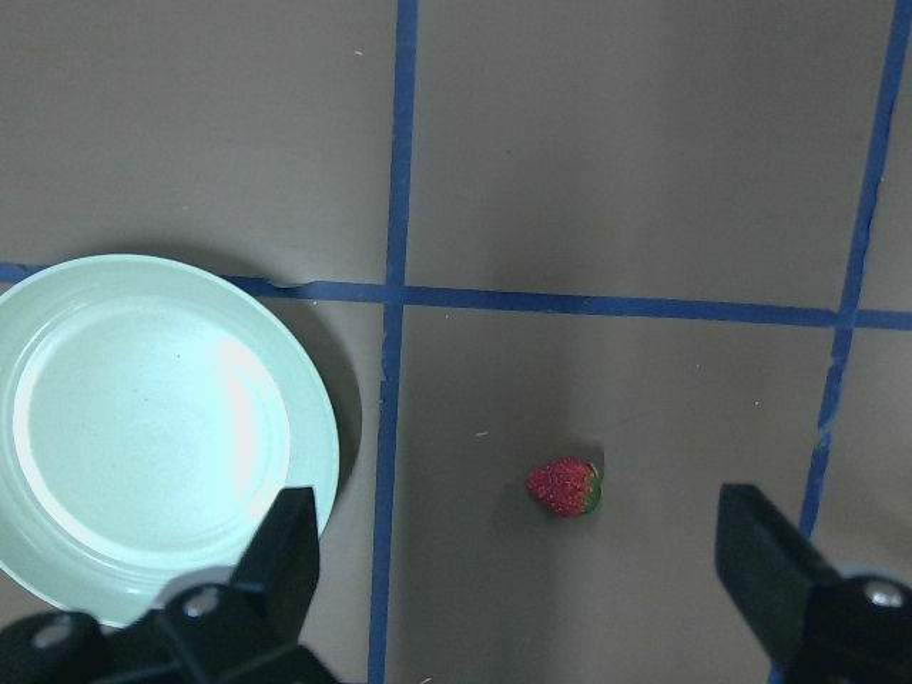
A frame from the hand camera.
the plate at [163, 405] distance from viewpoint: 34.2 centimeters
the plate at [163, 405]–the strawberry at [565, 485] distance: 21.3 centimeters
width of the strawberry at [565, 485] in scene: 3.3 centimeters
